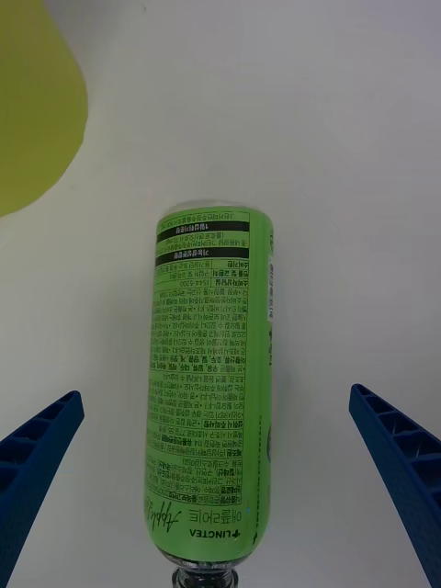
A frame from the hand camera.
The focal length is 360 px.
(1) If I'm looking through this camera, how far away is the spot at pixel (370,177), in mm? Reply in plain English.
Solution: The camera is separated from the spot at pixel (370,177) by 221 mm.
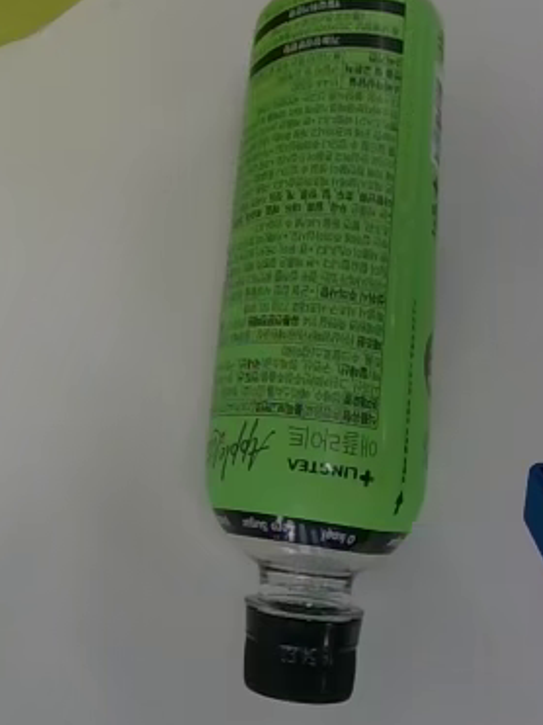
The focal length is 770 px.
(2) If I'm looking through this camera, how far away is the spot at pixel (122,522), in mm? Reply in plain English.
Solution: The camera is separated from the spot at pixel (122,522) by 265 mm.
